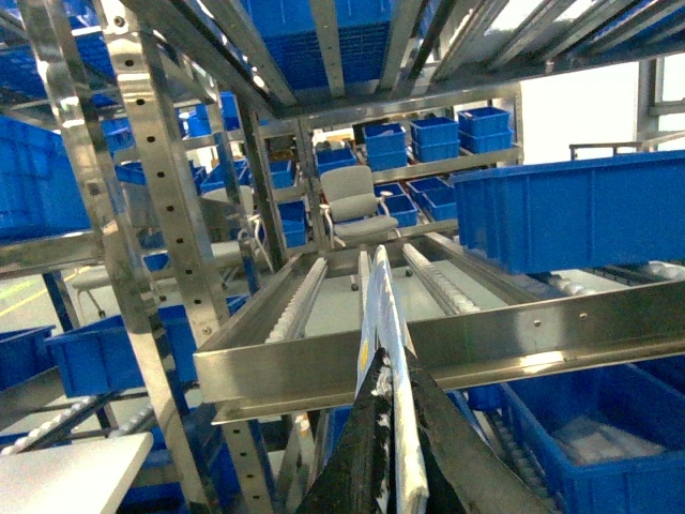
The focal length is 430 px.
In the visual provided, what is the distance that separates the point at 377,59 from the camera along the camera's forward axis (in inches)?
41.23

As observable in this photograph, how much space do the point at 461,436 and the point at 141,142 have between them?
644 millimetres

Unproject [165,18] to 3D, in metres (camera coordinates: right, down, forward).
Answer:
(-0.251, -0.336, 0.582)

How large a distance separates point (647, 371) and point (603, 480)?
42.5cm

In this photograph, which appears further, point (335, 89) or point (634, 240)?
point (335, 89)

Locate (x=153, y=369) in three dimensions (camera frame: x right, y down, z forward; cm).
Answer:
(-31.1, 16.4, 68.0)

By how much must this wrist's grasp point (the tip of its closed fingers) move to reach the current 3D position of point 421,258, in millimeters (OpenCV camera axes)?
(179, -43, 1054)

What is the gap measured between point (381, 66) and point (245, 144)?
1.342 feet

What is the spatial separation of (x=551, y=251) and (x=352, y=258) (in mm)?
798

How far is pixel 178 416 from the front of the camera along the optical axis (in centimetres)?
70.5

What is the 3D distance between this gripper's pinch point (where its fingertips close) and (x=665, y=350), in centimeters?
60.7

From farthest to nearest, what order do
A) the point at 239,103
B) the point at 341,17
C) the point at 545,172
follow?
the point at 239,103 > the point at 341,17 > the point at 545,172

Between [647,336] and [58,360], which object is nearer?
[647,336]

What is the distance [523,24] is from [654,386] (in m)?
0.898

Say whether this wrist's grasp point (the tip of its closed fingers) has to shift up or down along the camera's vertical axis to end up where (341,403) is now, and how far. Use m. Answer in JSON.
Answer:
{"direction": "down", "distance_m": 0.157}

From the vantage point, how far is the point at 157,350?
67.1cm

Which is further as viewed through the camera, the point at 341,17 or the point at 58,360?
the point at 58,360

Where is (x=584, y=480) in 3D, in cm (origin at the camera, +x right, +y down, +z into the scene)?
(43.6, 39.9, 79.5)

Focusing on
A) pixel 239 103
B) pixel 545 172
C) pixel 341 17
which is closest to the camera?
pixel 545 172

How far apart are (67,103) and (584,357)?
0.756 m

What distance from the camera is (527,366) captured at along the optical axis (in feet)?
1.855

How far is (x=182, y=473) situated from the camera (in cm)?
74.2

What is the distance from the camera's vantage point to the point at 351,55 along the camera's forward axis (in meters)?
0.987

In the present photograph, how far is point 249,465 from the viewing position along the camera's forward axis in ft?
2.560

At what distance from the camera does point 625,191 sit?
2.184 ft

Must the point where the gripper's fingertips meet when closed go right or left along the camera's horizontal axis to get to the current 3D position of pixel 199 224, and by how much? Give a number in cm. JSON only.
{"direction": "left", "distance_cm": 24.0}

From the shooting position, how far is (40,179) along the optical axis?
666mm
